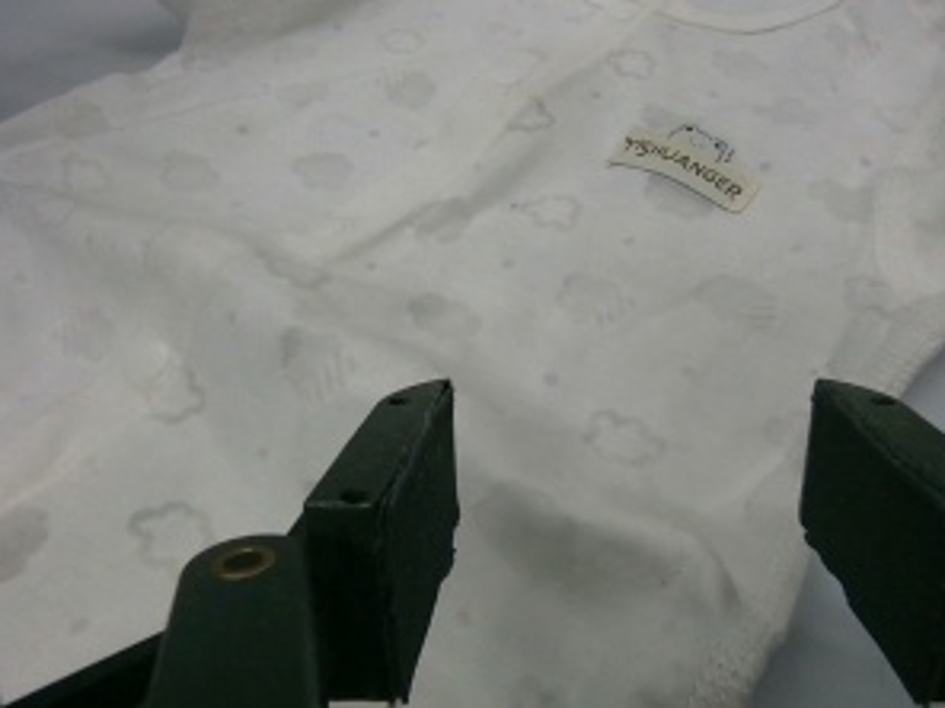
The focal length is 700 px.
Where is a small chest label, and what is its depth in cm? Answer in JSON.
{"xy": [684, 170], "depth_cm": 18.9}
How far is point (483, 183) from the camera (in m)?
0.19
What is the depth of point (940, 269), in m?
0.16
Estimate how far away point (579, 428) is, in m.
0.14
